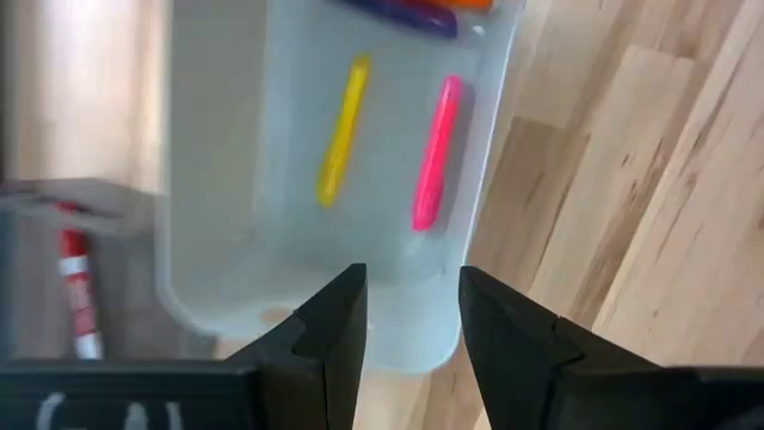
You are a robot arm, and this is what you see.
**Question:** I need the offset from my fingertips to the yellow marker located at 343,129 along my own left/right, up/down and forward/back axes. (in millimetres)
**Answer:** Approximately 35 mm left, 27 mm up and 129 mm forward.

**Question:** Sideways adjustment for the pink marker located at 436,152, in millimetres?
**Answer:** About 18 mm right, I think.

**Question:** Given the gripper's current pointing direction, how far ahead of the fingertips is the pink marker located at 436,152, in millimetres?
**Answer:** The pink marker located at 436,152: 122 mm.

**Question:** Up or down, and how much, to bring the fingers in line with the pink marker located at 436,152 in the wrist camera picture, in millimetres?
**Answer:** 16 mm up relative to the gripper axis.

